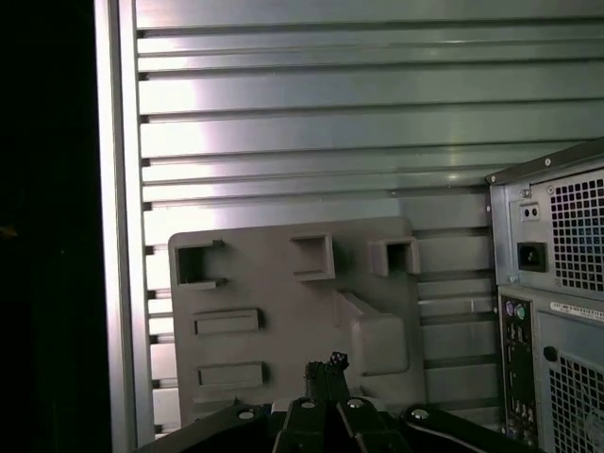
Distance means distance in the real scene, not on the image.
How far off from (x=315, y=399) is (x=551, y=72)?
0.39 metres

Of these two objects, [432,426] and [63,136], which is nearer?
[432,426]

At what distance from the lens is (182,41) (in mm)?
340

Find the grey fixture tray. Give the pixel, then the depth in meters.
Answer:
[274, 284], 0.329 meters

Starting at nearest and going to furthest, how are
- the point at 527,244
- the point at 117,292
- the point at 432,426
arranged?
the point at 432,426, the point at 527,244, the point at 117,292

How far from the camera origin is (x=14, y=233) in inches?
42.81

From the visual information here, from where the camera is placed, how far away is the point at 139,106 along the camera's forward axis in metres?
0.34

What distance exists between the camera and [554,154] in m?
0.25

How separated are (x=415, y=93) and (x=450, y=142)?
5.6 cm

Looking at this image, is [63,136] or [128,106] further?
[63,136]

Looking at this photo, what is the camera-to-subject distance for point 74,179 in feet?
3.58

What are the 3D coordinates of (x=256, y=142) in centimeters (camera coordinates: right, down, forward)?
(-4.0, -8.1, 33.9)

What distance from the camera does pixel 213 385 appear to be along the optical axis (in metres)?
0.31

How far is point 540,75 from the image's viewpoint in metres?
0.35

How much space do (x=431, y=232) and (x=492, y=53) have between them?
0.18 meters

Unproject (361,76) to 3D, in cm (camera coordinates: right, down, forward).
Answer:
(5.7, -14.3, 34.5)

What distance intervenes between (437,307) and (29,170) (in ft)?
3.99

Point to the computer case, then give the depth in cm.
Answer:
(553, 301), 26.4 cm

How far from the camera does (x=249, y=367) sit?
317 millimetres
